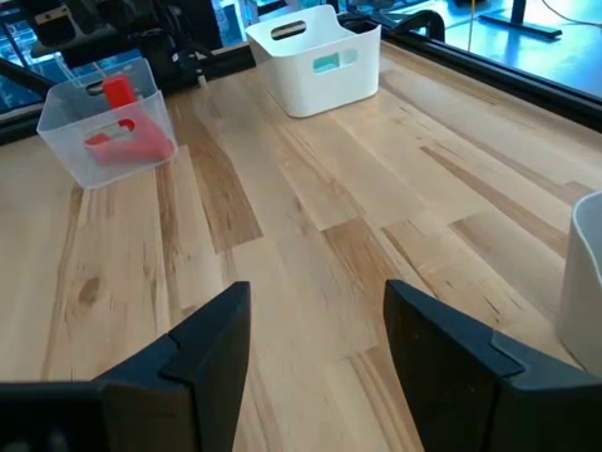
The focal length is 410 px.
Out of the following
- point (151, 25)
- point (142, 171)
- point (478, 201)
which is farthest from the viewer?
point (151, 25)

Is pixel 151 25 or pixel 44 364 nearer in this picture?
pixel 44 364

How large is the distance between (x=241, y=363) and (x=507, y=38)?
147.96 inches

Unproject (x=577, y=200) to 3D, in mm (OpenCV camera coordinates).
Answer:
(216, -20, 323)

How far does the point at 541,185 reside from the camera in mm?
344

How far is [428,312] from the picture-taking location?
0.278 ft

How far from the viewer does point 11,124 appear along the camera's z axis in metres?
0.665

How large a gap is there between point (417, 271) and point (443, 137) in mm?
194

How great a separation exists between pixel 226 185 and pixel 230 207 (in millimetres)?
44

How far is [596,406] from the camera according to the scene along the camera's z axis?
0.043 m

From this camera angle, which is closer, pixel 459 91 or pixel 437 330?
pixel 437 330

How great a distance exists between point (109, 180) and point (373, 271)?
0.342m

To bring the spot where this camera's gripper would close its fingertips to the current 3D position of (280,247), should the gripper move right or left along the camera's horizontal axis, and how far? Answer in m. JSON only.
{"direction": "left", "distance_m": 0.023}

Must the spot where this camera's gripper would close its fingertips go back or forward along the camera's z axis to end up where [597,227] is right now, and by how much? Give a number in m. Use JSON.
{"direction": "forward", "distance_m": 0.102}

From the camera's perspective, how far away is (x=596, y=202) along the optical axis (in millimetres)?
203

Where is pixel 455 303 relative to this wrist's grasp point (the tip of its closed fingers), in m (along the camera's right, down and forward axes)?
(0.095, 0.031, 0.159)

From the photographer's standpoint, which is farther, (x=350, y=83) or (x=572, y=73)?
(x=572, y=73)

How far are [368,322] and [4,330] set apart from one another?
28.8cm

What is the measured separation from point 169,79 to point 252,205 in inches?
16.17

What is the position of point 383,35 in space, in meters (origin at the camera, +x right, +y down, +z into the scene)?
(0.142, -0.330, 0.709)

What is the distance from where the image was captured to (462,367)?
0.069 m

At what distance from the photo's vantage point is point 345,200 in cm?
37.2

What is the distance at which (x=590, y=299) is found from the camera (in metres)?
0.194

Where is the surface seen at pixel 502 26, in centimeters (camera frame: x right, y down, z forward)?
(164.4, -162.7, 336.7)

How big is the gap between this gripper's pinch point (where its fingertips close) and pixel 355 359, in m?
0.154

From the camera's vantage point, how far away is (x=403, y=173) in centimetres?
39.0

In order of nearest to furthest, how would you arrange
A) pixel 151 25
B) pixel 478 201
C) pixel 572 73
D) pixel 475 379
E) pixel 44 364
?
1. pixel 475 379
2. pixel 44 364
3. pixel 478 201
4. pixel 151 25
5. pixel 572 73
